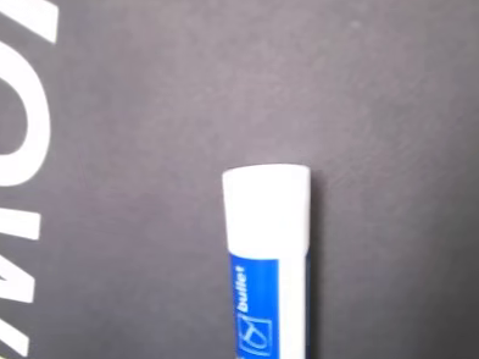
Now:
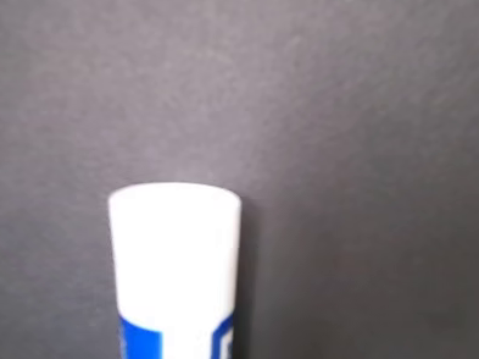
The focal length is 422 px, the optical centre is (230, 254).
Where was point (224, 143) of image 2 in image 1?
[278, 134]
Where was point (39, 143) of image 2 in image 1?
[157, 149]
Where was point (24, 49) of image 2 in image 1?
[147, 89]
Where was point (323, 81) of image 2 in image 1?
[343, 83]
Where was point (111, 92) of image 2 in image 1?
[202, 109]
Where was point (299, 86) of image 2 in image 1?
[327, 89]
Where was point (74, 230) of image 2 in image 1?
[180, 206]
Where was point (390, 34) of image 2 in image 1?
[387, 46]
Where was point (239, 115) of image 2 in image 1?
[287, 114]
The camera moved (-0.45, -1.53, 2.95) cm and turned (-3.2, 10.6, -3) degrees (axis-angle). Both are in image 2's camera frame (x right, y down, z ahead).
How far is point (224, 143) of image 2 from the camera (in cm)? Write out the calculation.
Match in image 1: (278, 134)
Lens distortion: small
With the camera's turn undone = (278, 134) rotated by (3.2, -10.6, 3) degrees = (207, 109)
Parallax in y = 109 − 143 = -34 px
Pixels from centre = 109 − 254 = -145 px
Depth = (focal length × move down − pixels from centre × move ahead) / parallax = (422 × (-1.53) − (-145) × 2.95) / (-34) = (-645.66 − (-427.75)) / (-34) = -217.91 / (-34) = 6.4 cm
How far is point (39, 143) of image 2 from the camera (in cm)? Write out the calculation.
Match in image 1: (157, 149)
Lens distortion: small
With the camera's turn undone = (157, 149) rotated by (3.2, -10.6, 3) degrees = (78, 111)
Parallax in x = 78 − 39 = 39 px
Pixels from centre = 78 − 230 = -152 px
Depth = (focal length × move right − pixels from centre × move ahead) / parallax = (422 × (-0.45) − (-152) × 2.95) / 39 = (-189.9 − (-448.4)) / 39 = 258.5 / 39 = 6.6 cm
